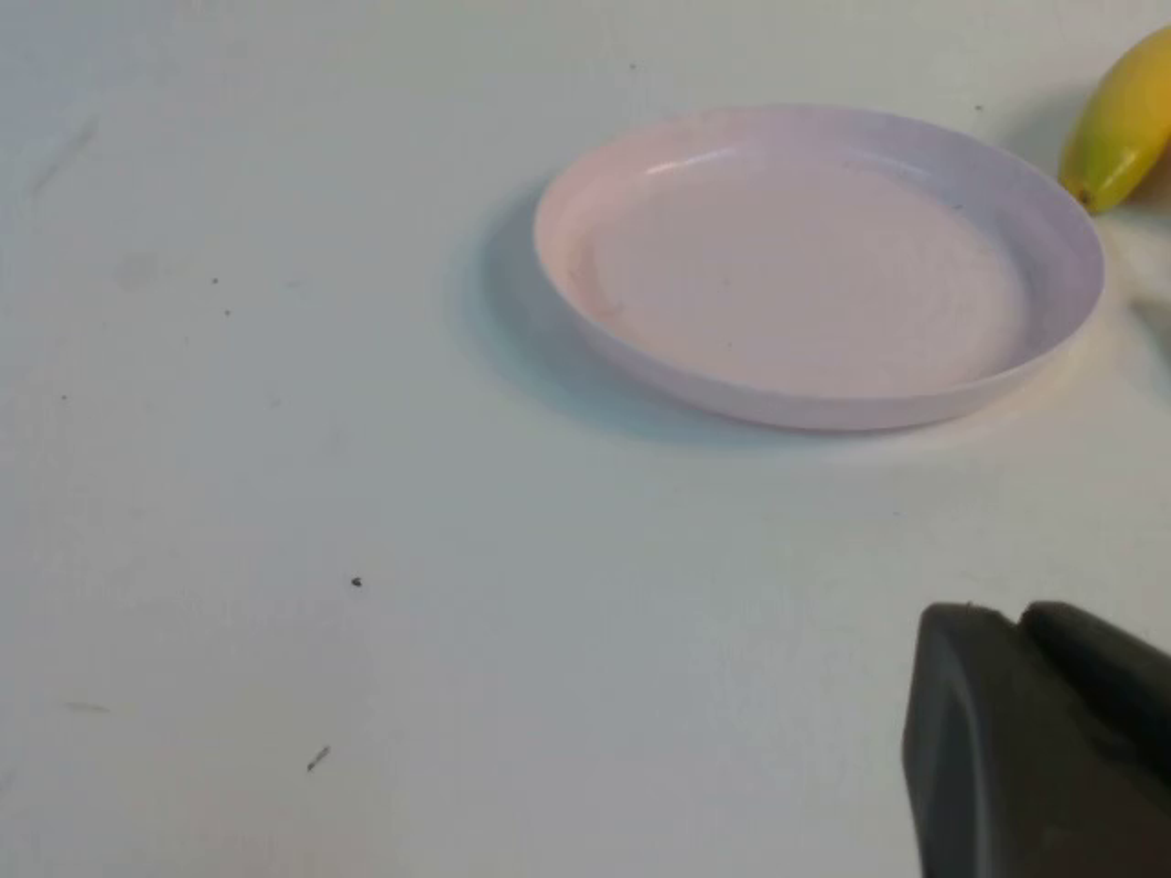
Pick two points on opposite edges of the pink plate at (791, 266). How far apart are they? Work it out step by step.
True size ≈ 17.6 cm
Opposite edges: (544, 267), (1102, 267)
Size in pixels = 1102 − 544 = 558 px
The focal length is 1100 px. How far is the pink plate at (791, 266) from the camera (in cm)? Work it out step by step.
Depth = focal length × true size / size in pixels = 1100 × 17.6 / 558 = 34.7 cm
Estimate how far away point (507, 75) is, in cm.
50.8
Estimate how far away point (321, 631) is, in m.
0.272
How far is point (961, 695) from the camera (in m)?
0.090
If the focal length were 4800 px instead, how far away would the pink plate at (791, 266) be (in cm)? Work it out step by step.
Depth = focal length × true size / size in pixels = 4800 × 17.6 / 558 = 151.4 cm
